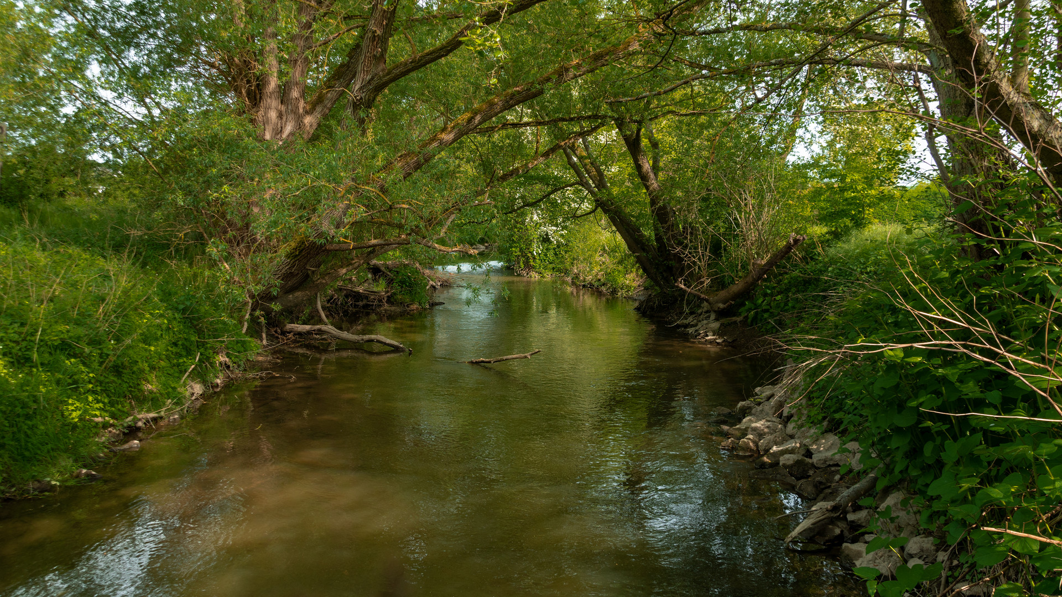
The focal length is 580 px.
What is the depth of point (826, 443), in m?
6.477
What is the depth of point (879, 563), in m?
4.281
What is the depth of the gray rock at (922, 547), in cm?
402.7
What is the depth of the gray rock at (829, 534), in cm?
501.6
